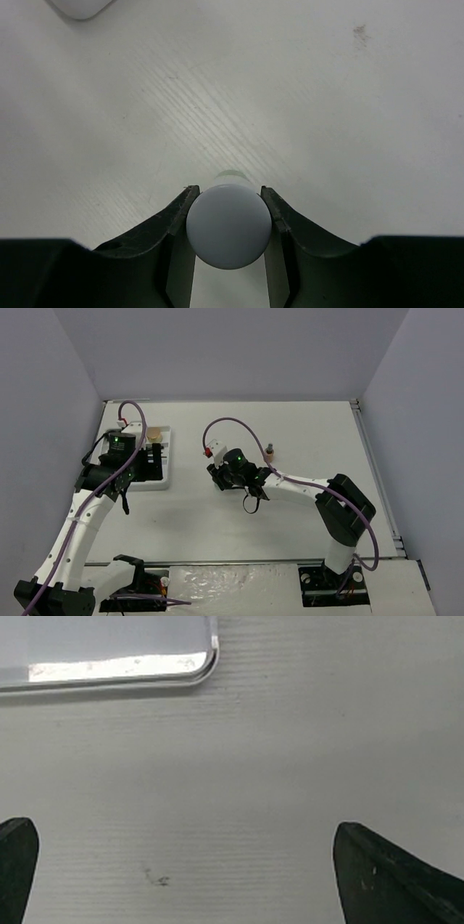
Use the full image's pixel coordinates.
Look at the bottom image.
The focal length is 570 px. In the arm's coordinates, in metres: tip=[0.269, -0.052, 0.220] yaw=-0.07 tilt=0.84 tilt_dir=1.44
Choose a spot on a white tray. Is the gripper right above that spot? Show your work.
White tray: at (109, 671)
Going straight down, the gripper lands at: (175, 777)
Error right in the picture: about -0.040 m
Error up in the picture: about 0.065 m
Picture right, in the arm's axes = (cos(yaw), sin(yaw)) = (cos(-0.07), sin(-0.07)) = (0.998, -0.070)
Picture up, in the arm's axes = (-sin(yaw), cos(yaw)) = (0.070, 0.998)
Move = error right * picture right + error up * picture up = -0.040 * (0.998, -0.070) + 0.065 * (0.070, 0.998) = (-0.035, 0.068) m
New position = tip + move = (0.269, -0.052) + (-0.035, 0.068) = (0.234, 0.016) m
Length of the move = sqrt((-0.035)^2 + 0.068^2) = 0.076 m
Lined up (within 0.02 m)? 0.076 >= 0.02, so no
